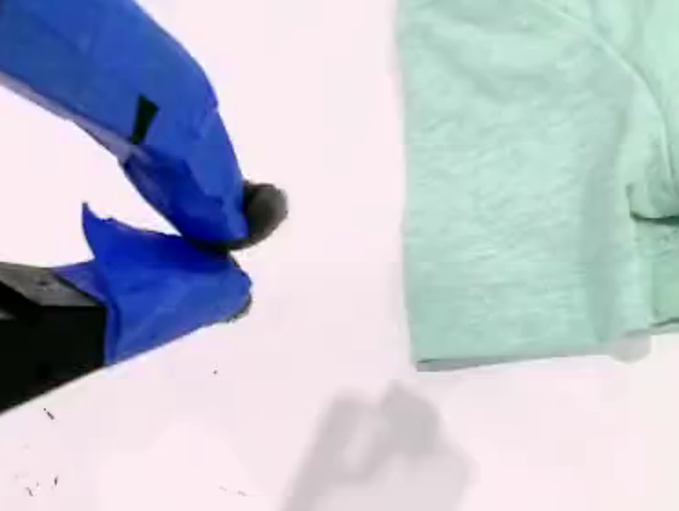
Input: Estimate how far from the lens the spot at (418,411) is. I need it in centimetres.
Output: about 16.2 centimetres
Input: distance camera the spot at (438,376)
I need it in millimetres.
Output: about 162 millimetres
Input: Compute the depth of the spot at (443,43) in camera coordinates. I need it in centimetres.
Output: about 16.7 centimetres
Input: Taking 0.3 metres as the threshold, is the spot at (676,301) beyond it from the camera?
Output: no
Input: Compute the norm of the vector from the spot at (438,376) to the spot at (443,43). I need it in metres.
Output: about 0.073 metres
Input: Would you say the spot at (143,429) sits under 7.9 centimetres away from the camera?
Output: no
